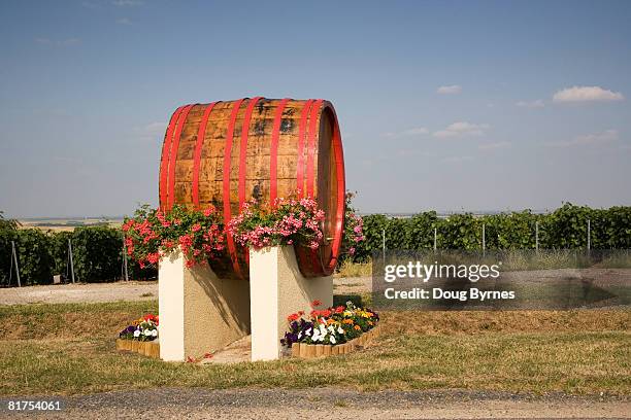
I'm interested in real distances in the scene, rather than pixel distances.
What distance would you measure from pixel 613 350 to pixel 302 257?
171 inches

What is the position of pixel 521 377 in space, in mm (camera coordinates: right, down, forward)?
(2181, 1777, 7473)

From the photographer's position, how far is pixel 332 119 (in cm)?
1112

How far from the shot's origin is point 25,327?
13.4 meters

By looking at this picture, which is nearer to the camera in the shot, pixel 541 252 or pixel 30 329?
pixel 30 329

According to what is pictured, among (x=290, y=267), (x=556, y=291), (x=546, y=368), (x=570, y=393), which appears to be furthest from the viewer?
(x=556, y=291)

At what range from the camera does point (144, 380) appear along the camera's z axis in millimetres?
7766

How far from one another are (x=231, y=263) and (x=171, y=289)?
93 cm

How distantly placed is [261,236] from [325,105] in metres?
2.32

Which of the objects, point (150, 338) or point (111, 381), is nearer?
point (111, 381)

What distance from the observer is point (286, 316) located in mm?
9805

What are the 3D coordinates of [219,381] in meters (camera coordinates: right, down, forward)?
(-1.04, 1.85, 7.61)

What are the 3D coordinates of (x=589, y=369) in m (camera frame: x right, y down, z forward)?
(3.06, 1.78, 7.88)

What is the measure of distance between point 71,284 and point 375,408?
1754 centimetres

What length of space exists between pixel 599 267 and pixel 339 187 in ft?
43.6

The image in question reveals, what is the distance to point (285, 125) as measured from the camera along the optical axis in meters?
9.78

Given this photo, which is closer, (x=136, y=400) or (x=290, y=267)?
(x=136, y=400)

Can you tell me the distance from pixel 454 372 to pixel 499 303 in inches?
349

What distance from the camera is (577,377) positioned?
24.3ft

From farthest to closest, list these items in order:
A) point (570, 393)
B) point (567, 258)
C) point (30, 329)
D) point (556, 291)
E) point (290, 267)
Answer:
point (567, 258) > point (556, 291) > point (30, 329) > point (290, 267) > point (570, 393)

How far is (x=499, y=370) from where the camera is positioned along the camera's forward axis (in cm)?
785

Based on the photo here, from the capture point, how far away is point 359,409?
20.8 ft

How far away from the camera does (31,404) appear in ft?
22.2
